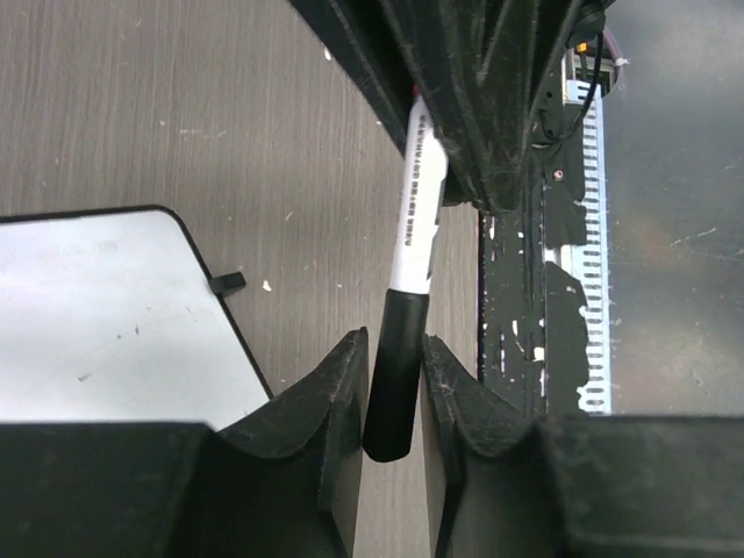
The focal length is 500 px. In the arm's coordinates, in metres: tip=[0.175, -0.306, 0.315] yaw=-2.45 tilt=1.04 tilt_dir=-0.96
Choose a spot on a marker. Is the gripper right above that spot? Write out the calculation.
Marker: pixel (387, 435)
Going straight down, the gripper lands at: (391, 342)
Error right in the image ≈ -0.004 m
Error up in the image ≈ -0.024 m
Image right, in the arm's axes = (cos(yaw), sin(yaw)) = (cos(-2.45), sin(-2.45)) = (-0.770, -0.638)
Image up, in the arm's axes = (-sin(yaw), cos(yaw)) = (0.638, -0.770)
Move = error right * image right + error up * image up = -0.004 * (-0.770, -0.638) + (-0.024) * (0.638, -0.770) = (-0.012, 0.021) m
Target = tip + move = (0.175, -0.306) + (-0.012, 0.021) = (0.163, -0.285) m
Distance to move = sqrt((-0.012)^2 + 0.021^2) = 0.024 m
Lined up (within 0.02 m)? 0.024 >= 0.02, so no
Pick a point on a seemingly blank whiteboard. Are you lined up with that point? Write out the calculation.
Seemingly blank whiteboard: pixel (72, 328)
Going straight down, the gripper lands at: (391, 342)
Error right in the image ≈ -0.172 m
Error up in the image ≈ 0.015 m
Image right, in the arm's axes = (cos(yaw), sin(yaw)) = (cos(-2.45), sin(-2.45)) = (-0.770, -0.638)
Image up, in the arm's axes = (-sin(yaw), cos(yaw)) = (0.638, -0.770)
Move = error right * image right + error up * image up = -0.172 * (-0.770, -0.638) + 0.015 * (0.638, -0.770) = (0.142, 0.098) m
Target = tip + move = (0.175, -0.306) + (0.142, 0.098) = (0.317, -0.208) m
Distance to move = sqrt(0.142^2 + 0.098^2) = 0.173 m
Lined up (within 0.02 m)? 0.173 >= 0.02, so no
